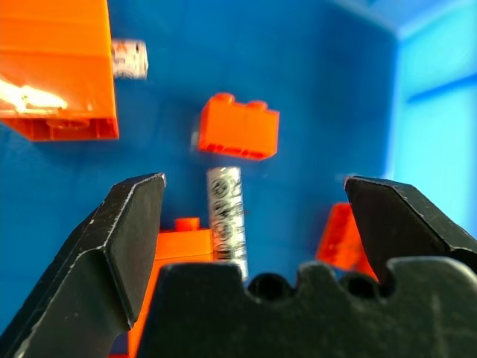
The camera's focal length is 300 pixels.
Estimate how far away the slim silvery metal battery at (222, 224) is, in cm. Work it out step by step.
Real size ≈ 1.3 cm
Endpoints: (210, 225), (244, 223)
Apparent size = √((244 - 210)² + (225 - 223)²) = 34 px
Distance = focal length × real size / apparent size = 300 × 1.3 / 34 = 11.5 cm
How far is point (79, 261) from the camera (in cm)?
5.8
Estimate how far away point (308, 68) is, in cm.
16.2
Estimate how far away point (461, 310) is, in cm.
5.2
